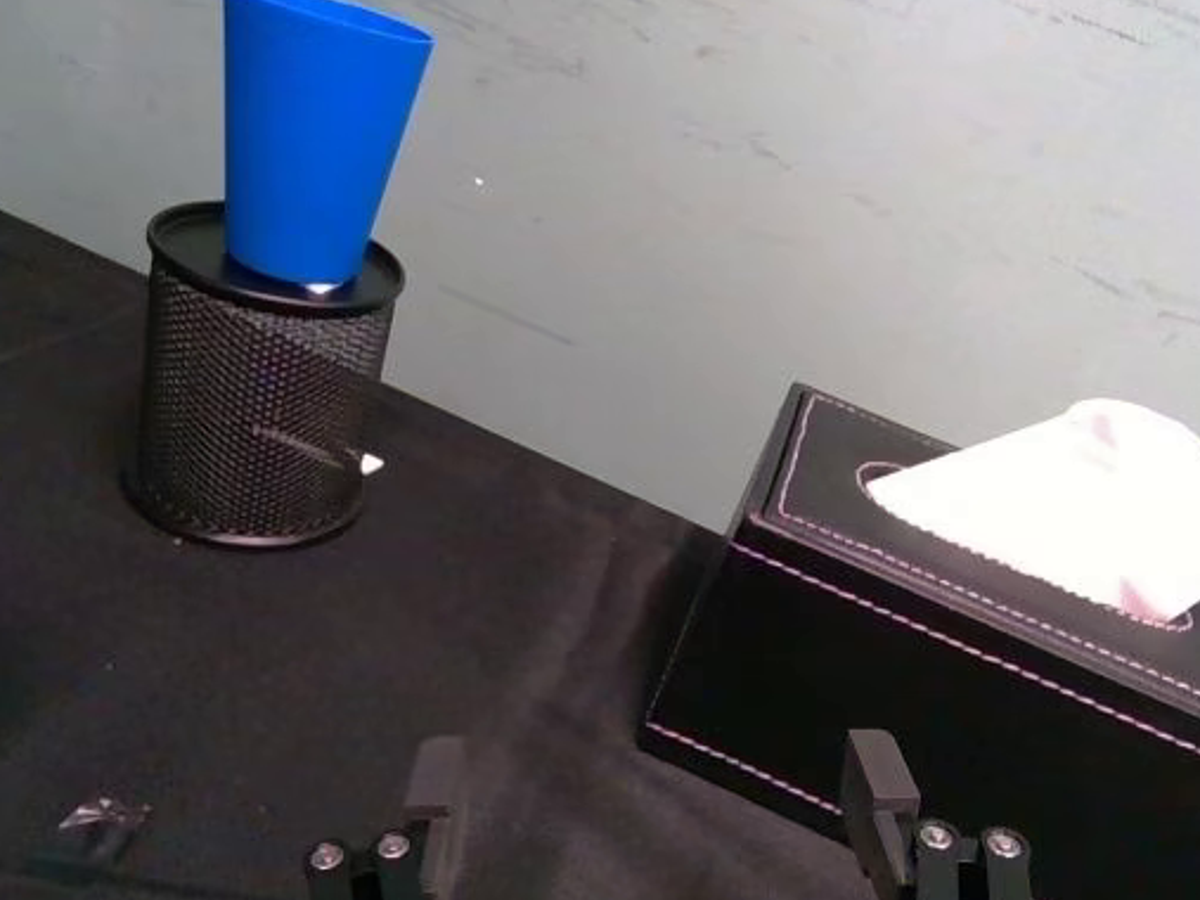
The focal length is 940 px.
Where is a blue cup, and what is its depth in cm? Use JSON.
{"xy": [323, 72], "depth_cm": 26.3}
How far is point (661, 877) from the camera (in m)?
0.265
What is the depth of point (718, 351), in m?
0.684
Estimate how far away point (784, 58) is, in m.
0.595
